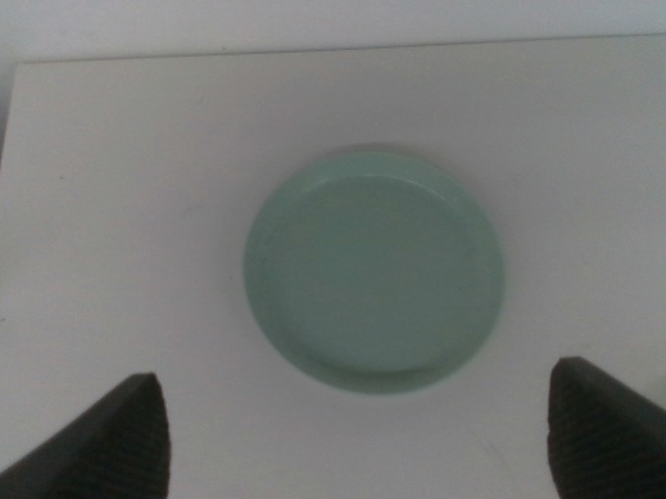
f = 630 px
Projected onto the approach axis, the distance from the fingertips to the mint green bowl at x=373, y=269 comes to 319 mm.
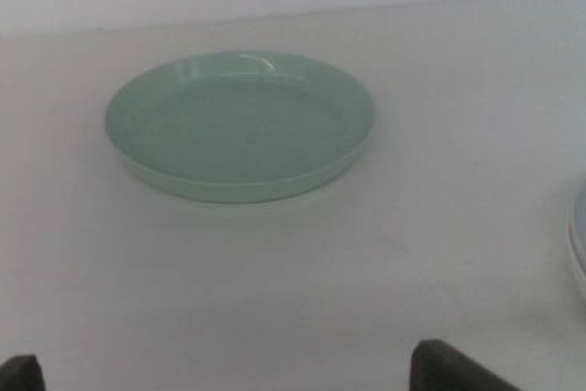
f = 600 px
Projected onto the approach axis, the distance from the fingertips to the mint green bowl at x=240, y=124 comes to 333 mm.
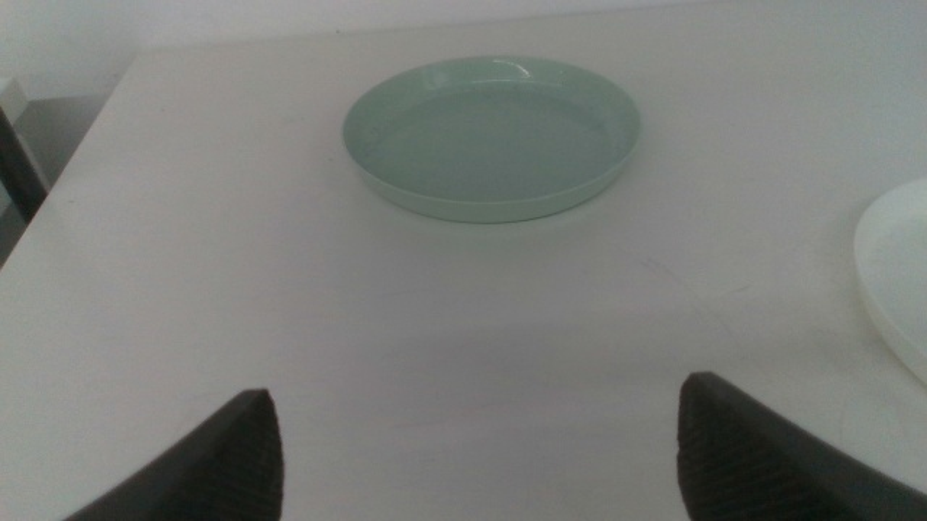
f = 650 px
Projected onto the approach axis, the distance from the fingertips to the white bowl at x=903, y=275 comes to 180 mm.
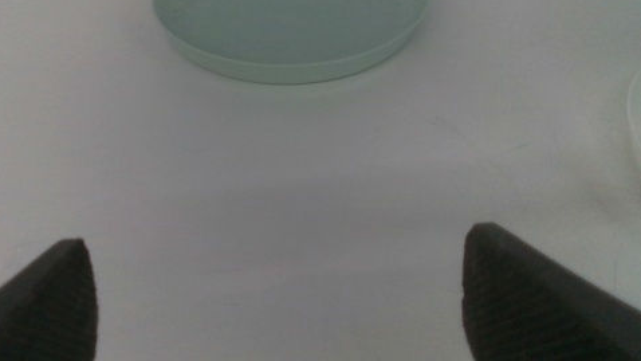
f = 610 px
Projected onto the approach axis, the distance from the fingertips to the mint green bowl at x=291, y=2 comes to 336 mm.
